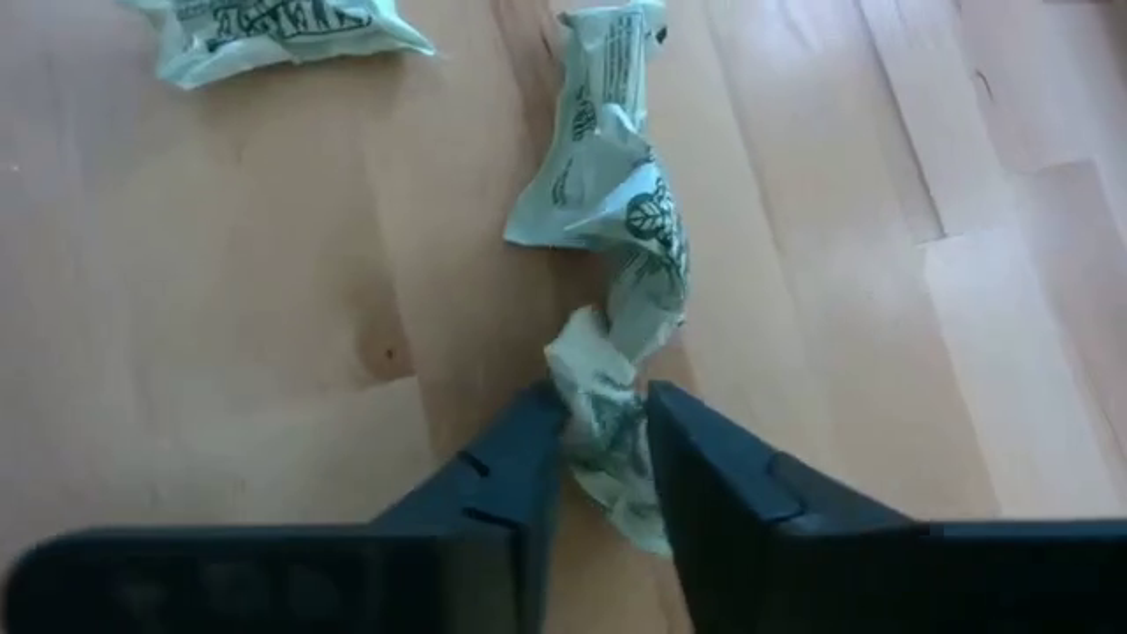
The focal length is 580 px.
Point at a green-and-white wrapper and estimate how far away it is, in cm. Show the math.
Position in the image: (224, 36)
Opposite edges: (161, 44), (430, 44)
Size in pixels = 430 − 161 = 269 px
True size ≈ 4.5 cm
Distance from the camera = focal length × true size ÷ size in pixels = 580 × 4.5 ÷ 269 = 9.7 cm
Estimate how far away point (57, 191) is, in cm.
9.4
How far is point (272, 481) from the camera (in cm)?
9.6
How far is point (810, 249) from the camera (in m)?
0.140
